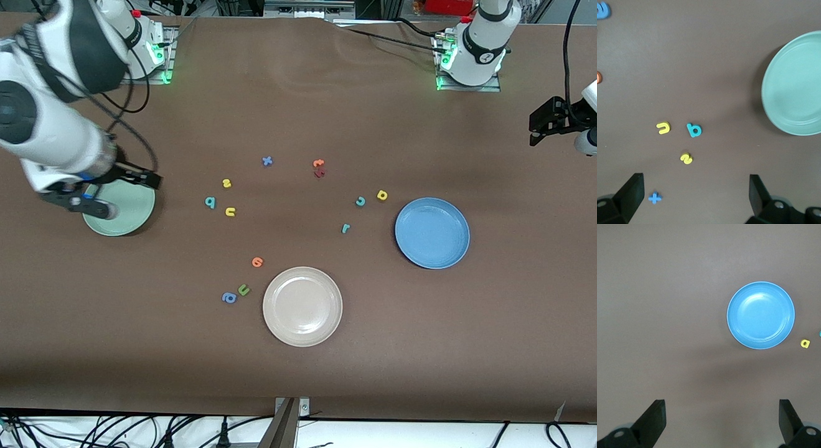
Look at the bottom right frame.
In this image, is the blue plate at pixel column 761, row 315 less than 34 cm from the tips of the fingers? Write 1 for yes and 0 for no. 0
